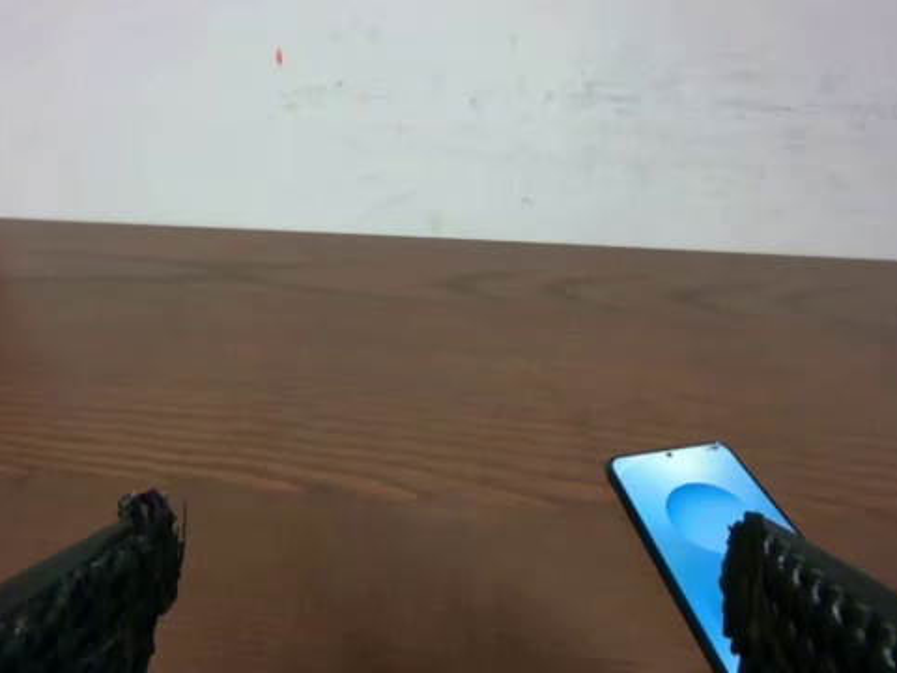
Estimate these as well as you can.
The approach depth from the fingertips to the phone is about 18 cm.
Seen from the wrist camera, the phone is offset from the fingertips by 13 cm to the right.
